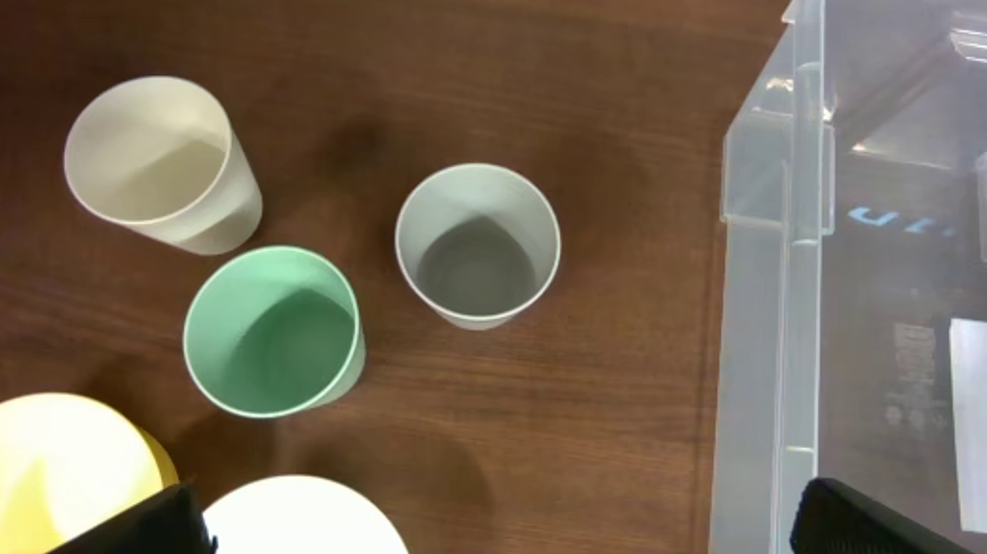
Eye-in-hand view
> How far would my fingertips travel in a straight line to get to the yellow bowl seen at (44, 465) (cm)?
approx. 34.7 cm
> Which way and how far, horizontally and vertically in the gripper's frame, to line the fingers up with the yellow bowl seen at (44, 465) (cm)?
left by 25.0 cm, then down by 15.4 cm
